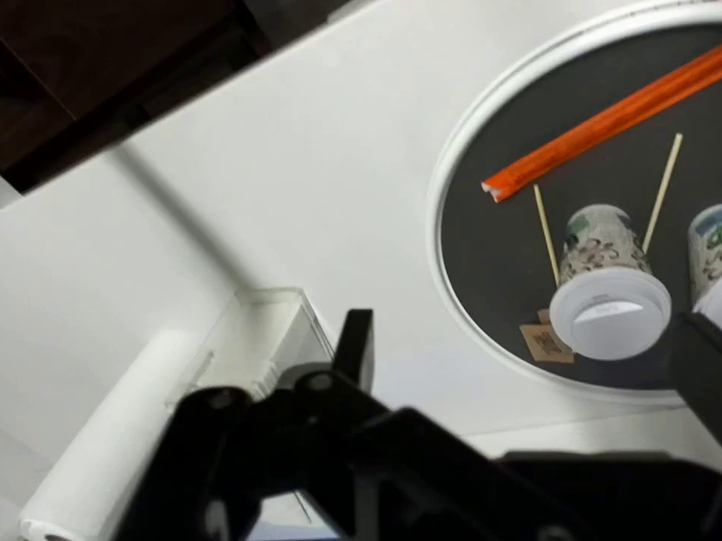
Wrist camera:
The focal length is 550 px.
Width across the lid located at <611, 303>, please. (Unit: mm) 88 mm
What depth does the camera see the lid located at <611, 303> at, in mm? The camera is 413 mm from the lid located at <611, 303>.
